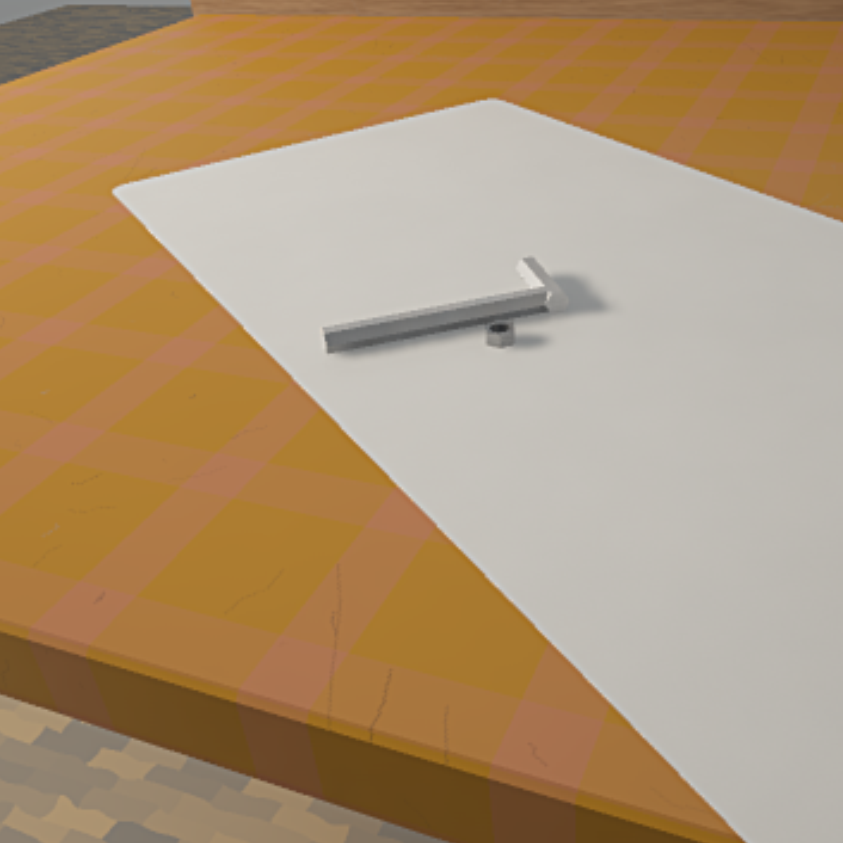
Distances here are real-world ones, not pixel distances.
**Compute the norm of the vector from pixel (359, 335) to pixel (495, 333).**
4.6 cm.

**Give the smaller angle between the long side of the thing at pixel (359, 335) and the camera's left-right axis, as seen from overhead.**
13°.

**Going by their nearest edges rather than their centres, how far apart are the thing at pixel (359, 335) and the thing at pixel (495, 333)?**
0.7 cm.

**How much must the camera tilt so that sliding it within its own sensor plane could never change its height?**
58°.

